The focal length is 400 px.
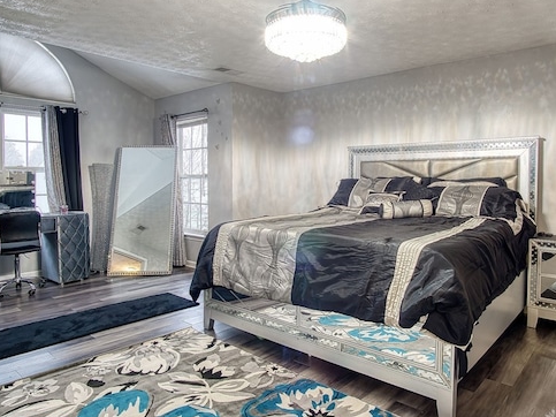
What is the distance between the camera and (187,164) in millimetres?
5746

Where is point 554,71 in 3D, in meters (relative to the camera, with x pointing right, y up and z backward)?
(2.43, 1.20, -3.29)

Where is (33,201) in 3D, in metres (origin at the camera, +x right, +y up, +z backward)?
(-2.93, 0.10, -4.98)

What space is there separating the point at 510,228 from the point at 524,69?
5.29 ft

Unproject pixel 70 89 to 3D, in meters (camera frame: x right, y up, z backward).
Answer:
(-2.66, 1.54, -5.23)

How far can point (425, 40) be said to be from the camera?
3.28 metres

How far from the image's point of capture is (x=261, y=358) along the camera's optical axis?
8.87ft

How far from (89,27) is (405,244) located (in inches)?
112

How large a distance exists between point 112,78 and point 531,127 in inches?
206

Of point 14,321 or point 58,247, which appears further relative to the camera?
point 58,247

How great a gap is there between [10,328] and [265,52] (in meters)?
3.18

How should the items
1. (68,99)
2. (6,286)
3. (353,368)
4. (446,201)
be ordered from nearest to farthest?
(353,368), (446,201), (6,286), (68,99)

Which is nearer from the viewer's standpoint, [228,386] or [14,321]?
[228,386]

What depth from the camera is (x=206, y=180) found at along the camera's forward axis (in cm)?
548

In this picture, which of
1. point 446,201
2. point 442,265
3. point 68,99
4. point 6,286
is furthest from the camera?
point 68,99

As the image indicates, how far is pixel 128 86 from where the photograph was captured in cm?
582

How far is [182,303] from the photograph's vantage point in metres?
3.91

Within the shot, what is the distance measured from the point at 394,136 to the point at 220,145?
7.09 feet

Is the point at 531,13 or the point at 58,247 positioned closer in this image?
the point at 531,13

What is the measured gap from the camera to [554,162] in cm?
335

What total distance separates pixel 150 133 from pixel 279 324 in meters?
4.34

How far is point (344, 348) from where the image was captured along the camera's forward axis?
2366 mm

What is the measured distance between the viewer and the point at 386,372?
2178mm
